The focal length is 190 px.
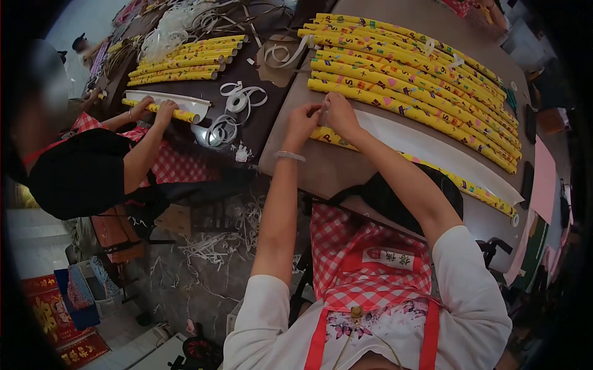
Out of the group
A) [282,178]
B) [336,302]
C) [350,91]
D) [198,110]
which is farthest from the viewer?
[198,110]

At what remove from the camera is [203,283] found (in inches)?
54.19

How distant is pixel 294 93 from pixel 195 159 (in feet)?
1.551

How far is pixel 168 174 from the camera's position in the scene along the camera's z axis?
0.538 m

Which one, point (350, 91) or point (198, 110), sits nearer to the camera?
point (350, 91)

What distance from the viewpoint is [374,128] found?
407 mm

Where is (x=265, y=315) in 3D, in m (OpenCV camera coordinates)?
(-0.043, 0.181, 0.216)

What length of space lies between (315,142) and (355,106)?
0.136m

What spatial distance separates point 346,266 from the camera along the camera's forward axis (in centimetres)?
44.0

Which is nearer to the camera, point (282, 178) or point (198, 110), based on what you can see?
point (282, 178)

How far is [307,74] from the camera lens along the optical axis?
1.454 feet

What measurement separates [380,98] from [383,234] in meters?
0.395

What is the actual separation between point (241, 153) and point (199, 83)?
0.333 meters

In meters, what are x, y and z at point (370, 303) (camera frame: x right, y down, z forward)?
(0.115, 0.183, 0.235)

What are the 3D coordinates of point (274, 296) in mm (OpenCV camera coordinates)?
(-32, 163, 244)

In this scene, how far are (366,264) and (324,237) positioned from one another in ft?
0.491

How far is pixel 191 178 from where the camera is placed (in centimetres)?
64.6

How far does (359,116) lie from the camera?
0.418 metres

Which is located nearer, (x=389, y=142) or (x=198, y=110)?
(x=389, y=142)

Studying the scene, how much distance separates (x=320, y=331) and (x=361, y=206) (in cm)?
28.6

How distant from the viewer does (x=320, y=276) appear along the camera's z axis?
487 millimetres

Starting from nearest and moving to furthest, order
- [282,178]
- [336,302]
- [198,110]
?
[336,302] < [282,178] < [198,110]

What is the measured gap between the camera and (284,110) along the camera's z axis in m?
0.449
